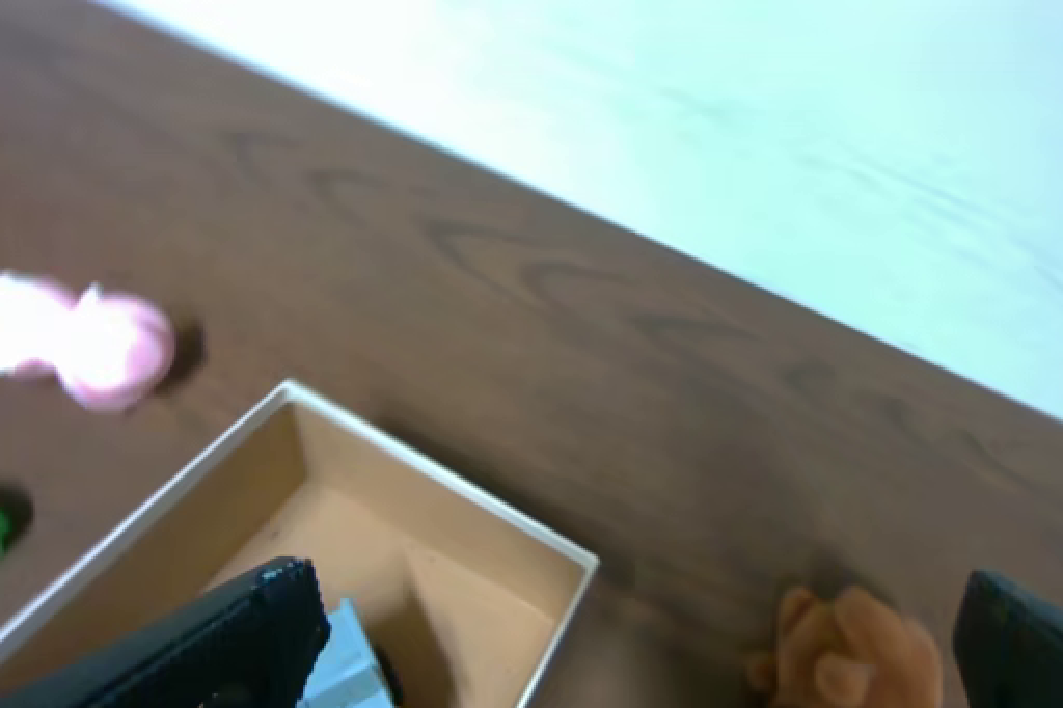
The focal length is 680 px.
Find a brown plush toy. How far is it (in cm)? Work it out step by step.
Position in the image: (850, 673)
Edges: (748, 667), (941, 667)
Size in the image = 941 - 748 = 193 px
Actual size ≈ 11.0 cm
Depth = focal length · actual size / size in the image = 680 · 11.0 / 193 = 38.8 cm
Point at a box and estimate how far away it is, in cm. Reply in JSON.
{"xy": [461, 580], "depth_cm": 40.5}
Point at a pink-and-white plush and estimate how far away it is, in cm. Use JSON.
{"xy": [92, 339], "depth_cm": 39.8}
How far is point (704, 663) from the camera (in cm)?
41.4
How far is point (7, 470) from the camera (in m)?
0.380
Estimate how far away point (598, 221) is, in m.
0.639
